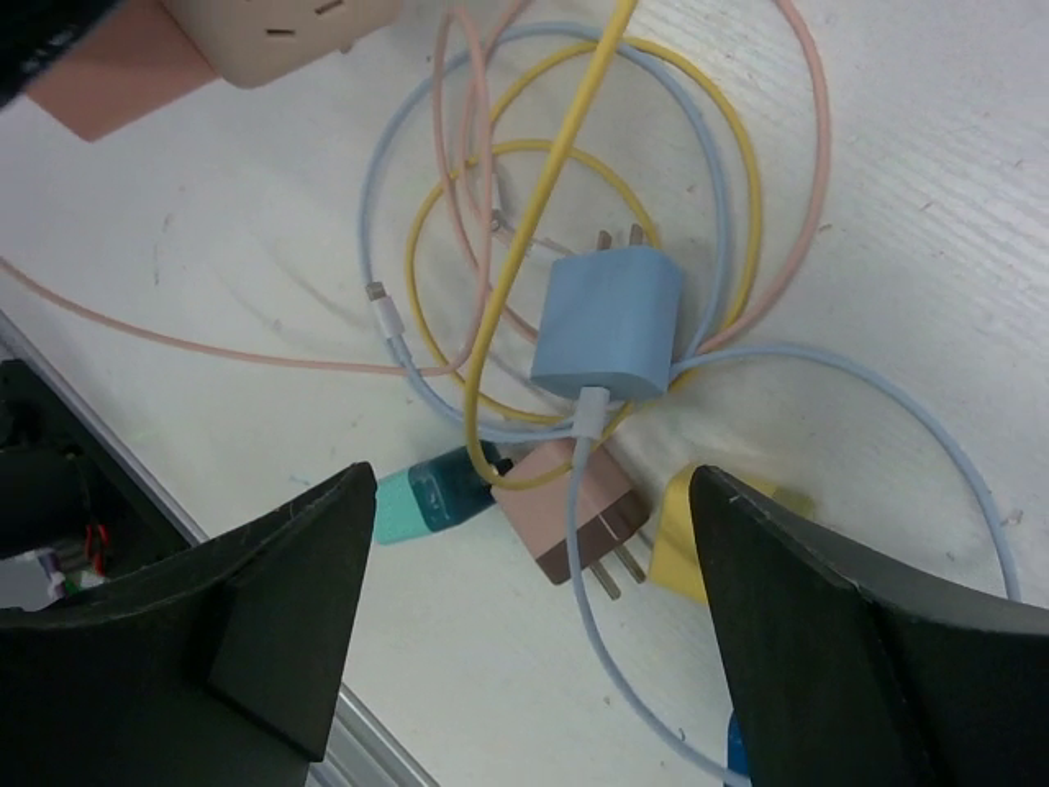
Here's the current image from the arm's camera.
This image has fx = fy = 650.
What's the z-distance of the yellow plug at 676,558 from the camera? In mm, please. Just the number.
211
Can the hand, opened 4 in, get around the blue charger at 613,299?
yes
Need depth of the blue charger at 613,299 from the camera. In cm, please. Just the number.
19.5
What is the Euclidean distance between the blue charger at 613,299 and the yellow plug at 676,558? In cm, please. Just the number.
8.6
